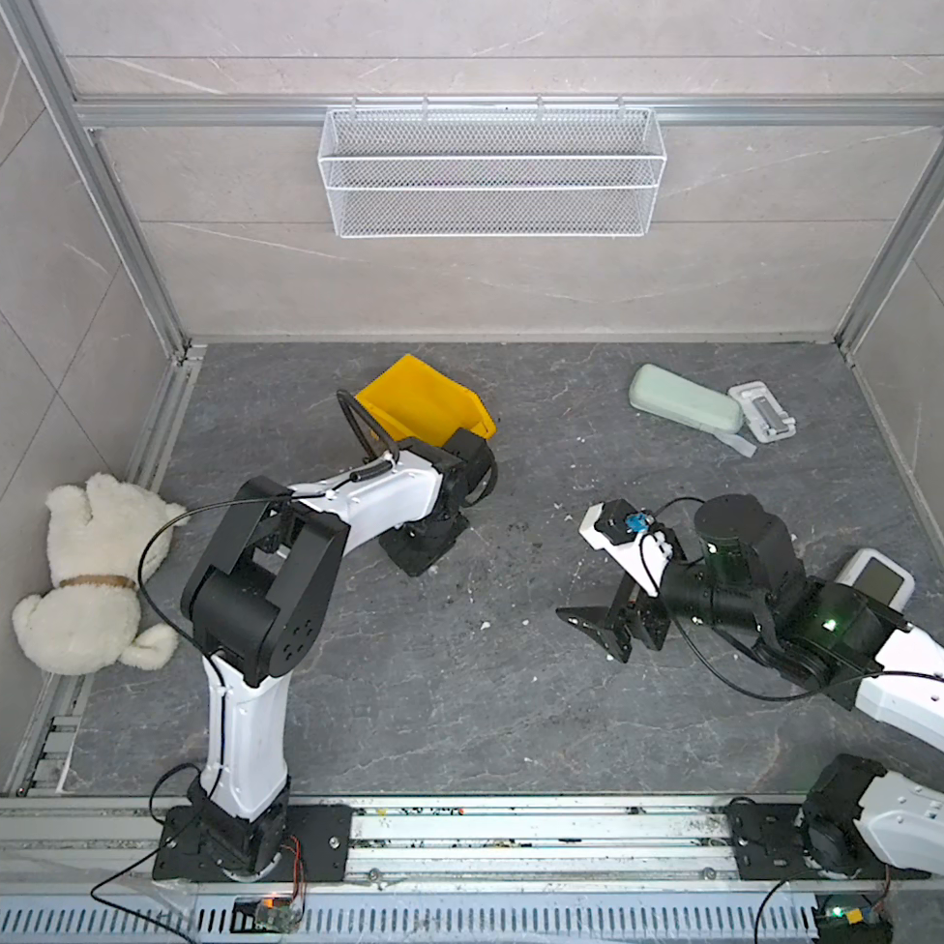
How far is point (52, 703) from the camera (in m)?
0.896
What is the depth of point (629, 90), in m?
0.931
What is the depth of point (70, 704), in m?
0.866
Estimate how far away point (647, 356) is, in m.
1.218
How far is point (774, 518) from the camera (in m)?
0.565
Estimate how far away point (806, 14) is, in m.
0.865
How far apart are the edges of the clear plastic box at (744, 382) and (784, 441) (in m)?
0.113
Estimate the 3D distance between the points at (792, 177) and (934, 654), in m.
0.745
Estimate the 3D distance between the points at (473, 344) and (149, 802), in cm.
79.2
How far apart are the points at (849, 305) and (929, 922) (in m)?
0.882
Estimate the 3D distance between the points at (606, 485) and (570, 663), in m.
0.276
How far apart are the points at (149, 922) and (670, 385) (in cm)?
94.6
